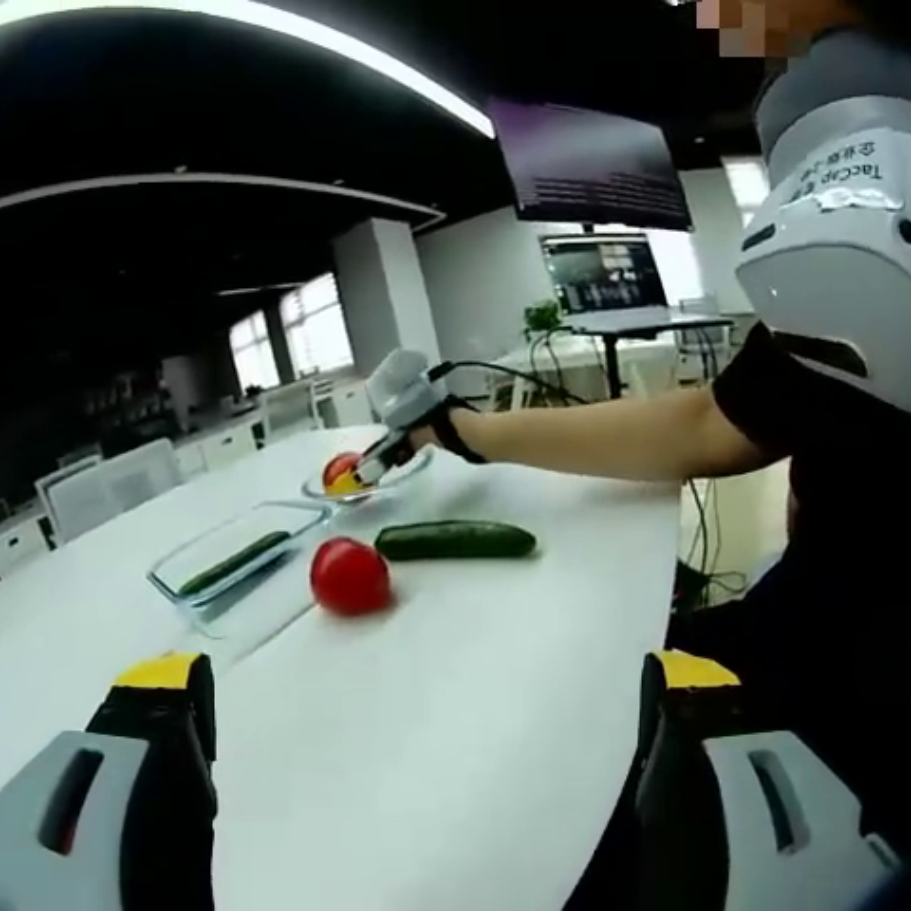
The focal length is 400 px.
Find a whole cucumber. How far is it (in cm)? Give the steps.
Pixel: (456, 543)
Opposite edges: (374, 541), (536, 538)
Apparent span = √((536 − 374)² + (541 − 538)²) = 162 px
True span ≈ 15.5 cm
Distance from the camera = focal length × true span ÷ apparent span = 400 × 15.5 ÷ 162 = 38.3 cm
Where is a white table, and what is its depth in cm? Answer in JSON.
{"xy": [448, 703], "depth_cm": 20.7}
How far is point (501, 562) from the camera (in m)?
0.345
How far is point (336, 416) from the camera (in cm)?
314.8
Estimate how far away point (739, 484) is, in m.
1.672
